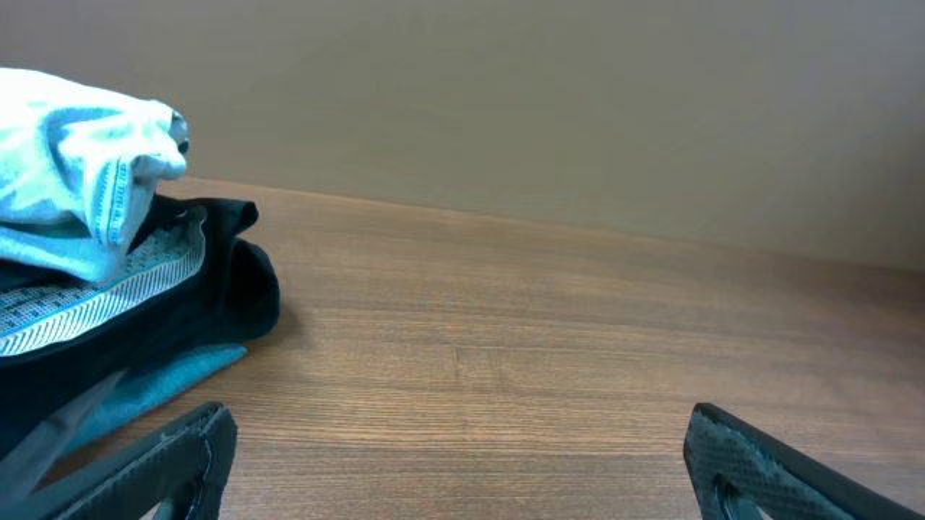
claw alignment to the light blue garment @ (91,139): left 184 millimetres and up 25 millimetres
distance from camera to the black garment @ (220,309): 305 millimetres
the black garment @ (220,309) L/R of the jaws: left
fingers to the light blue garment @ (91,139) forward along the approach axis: 162 millimetres
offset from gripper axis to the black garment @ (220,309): left 158 millimetres and down 91 millimetres
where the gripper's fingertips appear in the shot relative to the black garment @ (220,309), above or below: below
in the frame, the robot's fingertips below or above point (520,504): above
